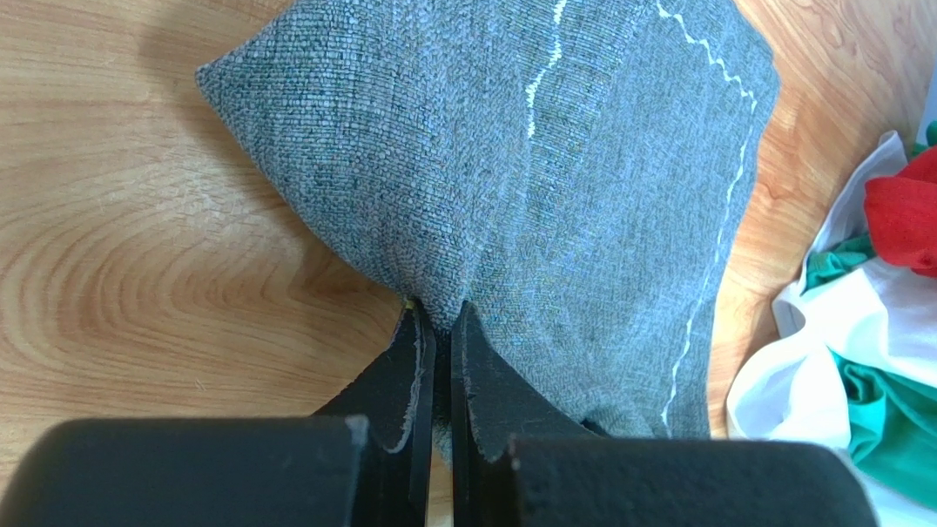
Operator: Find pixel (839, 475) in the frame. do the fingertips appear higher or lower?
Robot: Higher.
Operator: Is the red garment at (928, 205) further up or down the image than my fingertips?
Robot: Up.
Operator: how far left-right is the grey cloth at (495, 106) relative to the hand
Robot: 1.3 cm right.
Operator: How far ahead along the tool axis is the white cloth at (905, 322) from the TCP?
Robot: 12.2 cm.
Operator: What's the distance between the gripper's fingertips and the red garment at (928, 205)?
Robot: 38.7 cm.
